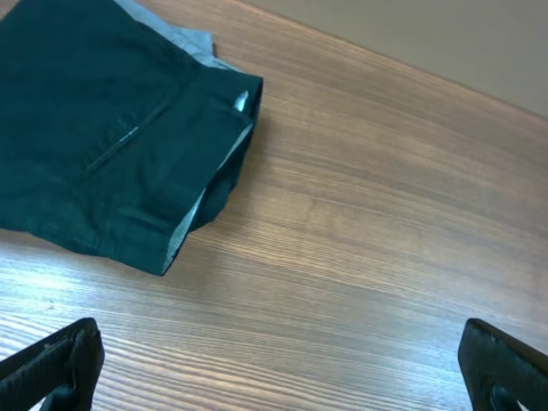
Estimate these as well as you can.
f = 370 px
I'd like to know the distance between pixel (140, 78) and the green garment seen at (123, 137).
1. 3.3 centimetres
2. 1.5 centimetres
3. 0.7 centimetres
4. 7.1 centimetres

4. 7.1 centimetres

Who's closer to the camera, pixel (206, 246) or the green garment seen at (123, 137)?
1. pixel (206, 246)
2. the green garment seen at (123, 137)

2. the green garment seen at (123, 137)

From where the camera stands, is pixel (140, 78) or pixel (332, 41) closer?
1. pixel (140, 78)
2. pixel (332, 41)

1. pixel (140, 78)

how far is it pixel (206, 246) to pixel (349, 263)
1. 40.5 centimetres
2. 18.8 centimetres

2. 18.8 centimetres

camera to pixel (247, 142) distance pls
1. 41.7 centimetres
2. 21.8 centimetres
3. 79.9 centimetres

1. 41.7 centimetres

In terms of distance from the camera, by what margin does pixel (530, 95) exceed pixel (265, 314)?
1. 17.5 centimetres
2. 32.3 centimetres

1. 17.5 centimetres

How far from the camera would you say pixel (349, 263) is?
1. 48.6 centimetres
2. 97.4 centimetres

1. 48.6 centimetres

